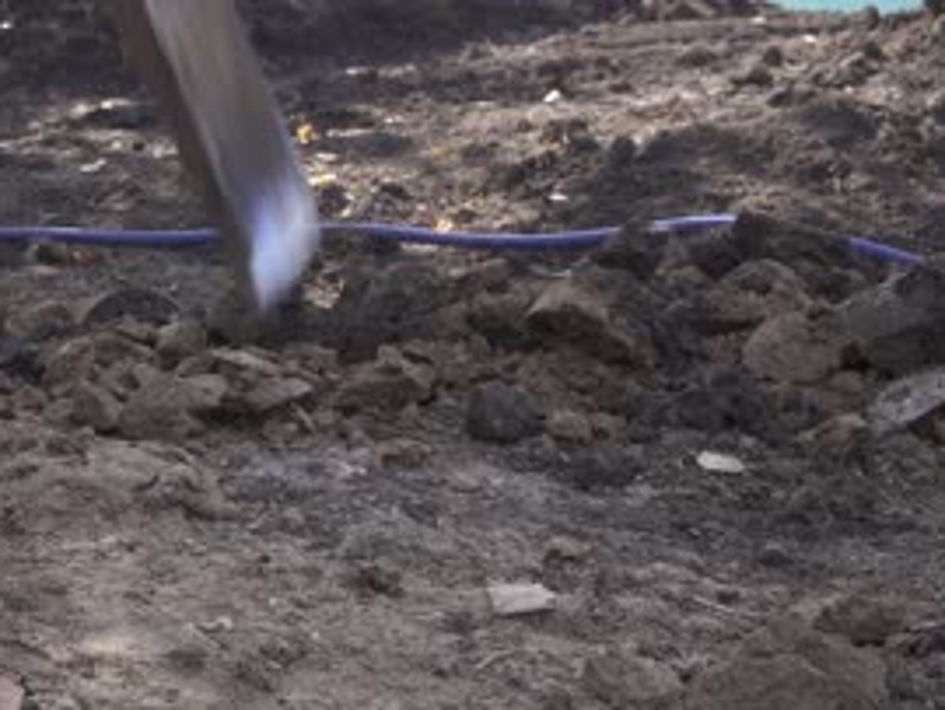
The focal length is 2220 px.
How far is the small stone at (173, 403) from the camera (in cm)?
346.5
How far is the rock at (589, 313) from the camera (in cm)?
375.4
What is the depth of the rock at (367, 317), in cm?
394.1
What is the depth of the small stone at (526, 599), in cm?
289.3
